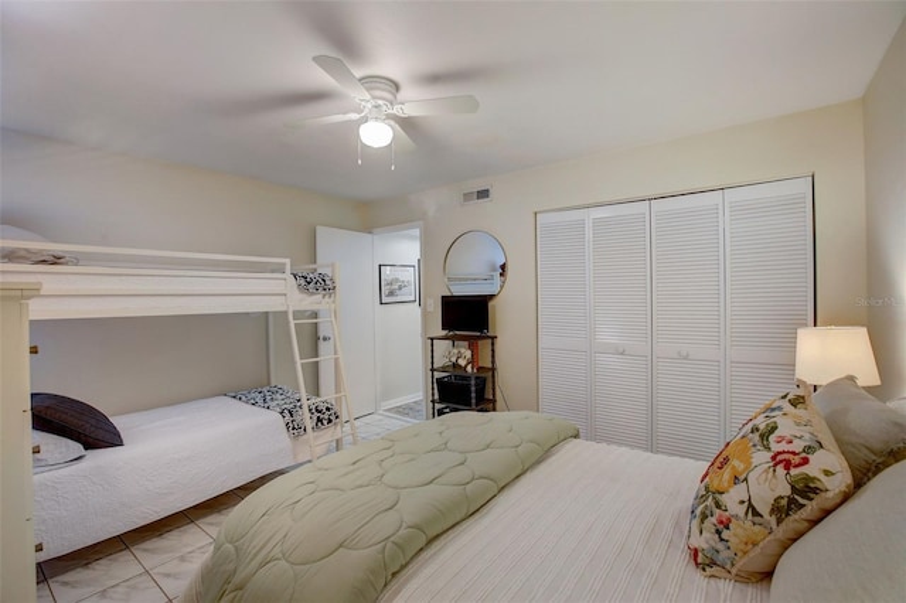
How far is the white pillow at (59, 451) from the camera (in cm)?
190.7
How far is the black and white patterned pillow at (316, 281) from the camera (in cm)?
306.3
